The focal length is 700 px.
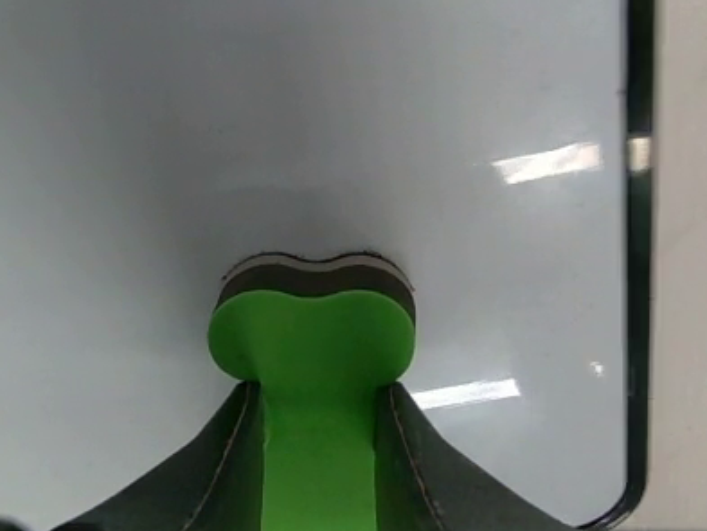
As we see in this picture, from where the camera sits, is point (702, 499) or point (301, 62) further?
point (702, 499)

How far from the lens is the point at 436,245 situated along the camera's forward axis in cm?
15.3

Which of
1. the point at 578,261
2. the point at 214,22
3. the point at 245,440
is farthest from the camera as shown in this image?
the point at 578,261

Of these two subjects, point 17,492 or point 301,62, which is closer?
point 301,62

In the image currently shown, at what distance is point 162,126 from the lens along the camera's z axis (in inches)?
5.42

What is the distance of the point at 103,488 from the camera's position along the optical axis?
0.18 m

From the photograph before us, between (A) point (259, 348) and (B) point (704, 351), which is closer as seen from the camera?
(A) point (259, 348)

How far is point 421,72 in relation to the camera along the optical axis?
0.14 meters

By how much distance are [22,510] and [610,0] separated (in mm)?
190

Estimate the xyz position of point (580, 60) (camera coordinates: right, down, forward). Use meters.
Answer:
(0.042, -0.038, 0.135)

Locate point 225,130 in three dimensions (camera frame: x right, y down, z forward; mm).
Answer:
(-25, -26, 139)

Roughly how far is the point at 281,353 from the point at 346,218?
3.1cm

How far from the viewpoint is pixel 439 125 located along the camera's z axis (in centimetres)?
14.0

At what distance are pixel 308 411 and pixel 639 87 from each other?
92 millimetres

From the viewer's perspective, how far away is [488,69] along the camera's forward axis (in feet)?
0.44

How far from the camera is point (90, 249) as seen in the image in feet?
0.49

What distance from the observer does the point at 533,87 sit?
13.8 centimetres

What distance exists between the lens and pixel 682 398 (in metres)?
0.18

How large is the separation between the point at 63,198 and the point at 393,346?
2.92 inches

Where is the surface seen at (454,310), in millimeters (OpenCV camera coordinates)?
(23, 10, 161)

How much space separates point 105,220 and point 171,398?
0.05 metres

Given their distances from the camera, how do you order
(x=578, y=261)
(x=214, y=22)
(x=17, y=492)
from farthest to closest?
(x=17, y=492)
(x=578, y=261)
(x=214, y=22)

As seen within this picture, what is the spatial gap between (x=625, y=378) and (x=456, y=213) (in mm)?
64
